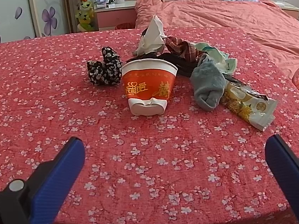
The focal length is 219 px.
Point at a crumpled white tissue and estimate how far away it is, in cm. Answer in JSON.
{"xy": [154, 33], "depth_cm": 40.3}
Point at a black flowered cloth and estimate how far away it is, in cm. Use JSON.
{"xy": [105, 71], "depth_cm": 38.4}
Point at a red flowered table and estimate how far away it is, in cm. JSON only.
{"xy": [36, 117], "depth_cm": 31.3}
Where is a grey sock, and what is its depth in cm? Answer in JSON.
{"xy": [207, 84], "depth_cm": 34.9}
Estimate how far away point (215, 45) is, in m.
0.568
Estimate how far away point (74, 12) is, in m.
2.133
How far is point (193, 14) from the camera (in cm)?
174.3
